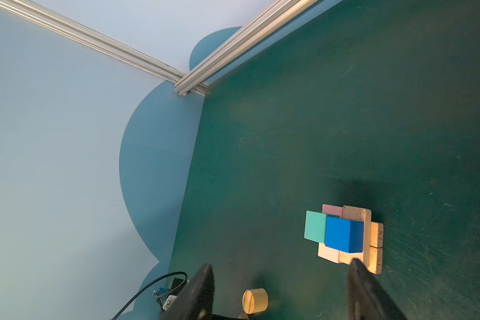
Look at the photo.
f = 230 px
How far do I shift left or right to line up with the teal cube at 315,219? Measure in cm. Answer: right: 5.1
Would you say the pink bar at 335,210 is left or right of the gripper? Answer: right
Estimate the left/right move needed to align the gripper with the tan cylinder at 255,297. Measure in cm. Answer: left: 2.6
Quick one: depth of the teal cube at 315,219? Measure in cm. Number only. Answer: 26.4
by how far is the tan cylinder at 255,297 above or below the gripper axis in the wrist cam image
Measure in cm. Answer: down: 26.8
What's the approach distance from the fingertips to the pink bar at 335,210? Measure in cm. Number only. Answer: 15.4
